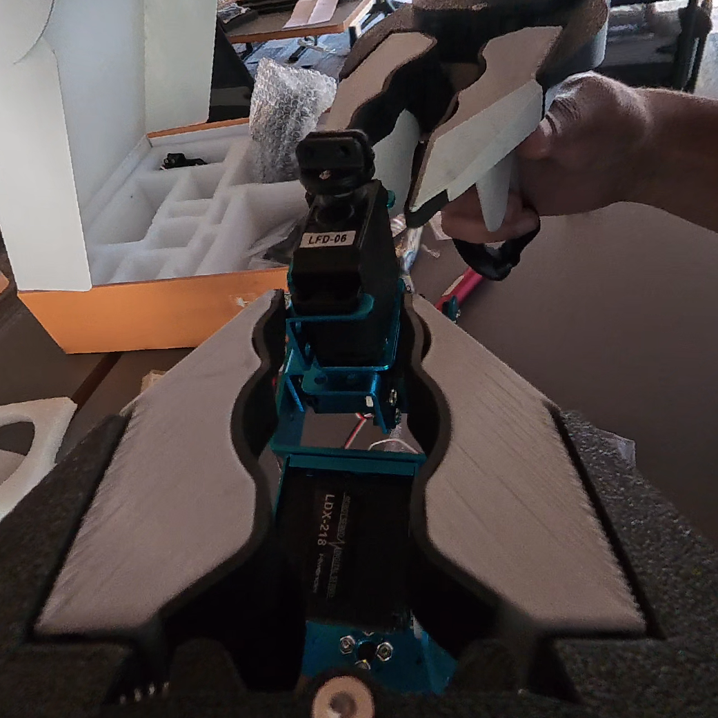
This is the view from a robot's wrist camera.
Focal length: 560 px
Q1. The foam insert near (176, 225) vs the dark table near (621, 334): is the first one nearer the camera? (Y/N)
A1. N

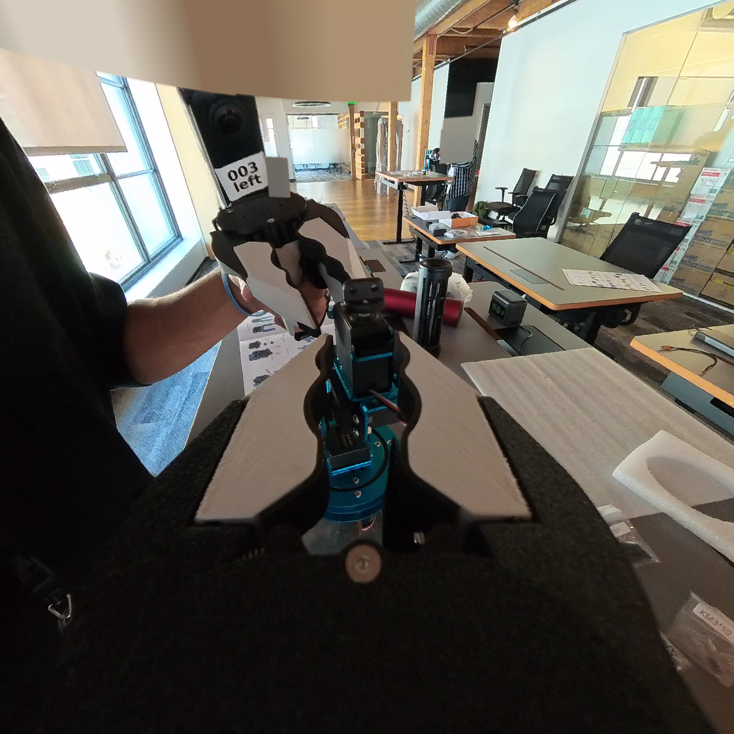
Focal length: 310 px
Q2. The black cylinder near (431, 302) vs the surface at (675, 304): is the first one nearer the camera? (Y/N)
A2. Y

